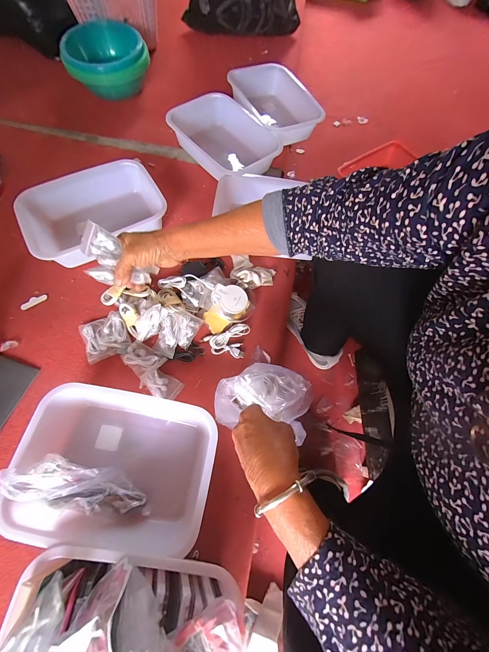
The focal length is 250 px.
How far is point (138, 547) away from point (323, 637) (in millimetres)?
284

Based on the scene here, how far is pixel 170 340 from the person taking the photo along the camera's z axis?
506 mm

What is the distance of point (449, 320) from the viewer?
8.83 inches

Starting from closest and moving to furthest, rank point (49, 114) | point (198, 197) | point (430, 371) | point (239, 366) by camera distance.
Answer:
point (430, 371) < point (239, 366) < point (198, 197) < point (49, 114)

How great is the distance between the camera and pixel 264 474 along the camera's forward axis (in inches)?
8.69

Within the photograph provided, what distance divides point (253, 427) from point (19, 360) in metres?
0.513

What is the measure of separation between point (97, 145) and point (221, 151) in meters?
0.356

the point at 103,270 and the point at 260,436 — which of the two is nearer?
the point at 260,436

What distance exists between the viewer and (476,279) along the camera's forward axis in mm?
204

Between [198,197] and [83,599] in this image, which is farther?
[198,197]

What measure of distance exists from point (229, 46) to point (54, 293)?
3.914 ft

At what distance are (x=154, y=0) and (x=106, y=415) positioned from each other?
1.221m

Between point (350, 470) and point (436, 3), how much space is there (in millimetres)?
2818

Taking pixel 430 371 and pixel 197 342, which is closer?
pixel 430 371

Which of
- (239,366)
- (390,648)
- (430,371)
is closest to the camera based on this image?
(390,648)

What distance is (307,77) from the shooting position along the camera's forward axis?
1172 mm

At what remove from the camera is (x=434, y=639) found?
17.0 centimetres

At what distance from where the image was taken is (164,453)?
46.0 centimetres

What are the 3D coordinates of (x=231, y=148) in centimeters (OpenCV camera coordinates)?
(-4.2, -55.9, 79.3)

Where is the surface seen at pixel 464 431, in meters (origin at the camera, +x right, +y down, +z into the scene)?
(0.177, 0.085, 0.203)

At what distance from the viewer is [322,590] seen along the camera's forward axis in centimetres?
18.6

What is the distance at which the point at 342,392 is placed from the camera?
695mm

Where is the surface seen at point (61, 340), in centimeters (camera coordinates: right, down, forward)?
(-37.7, 2.9, 52.0)
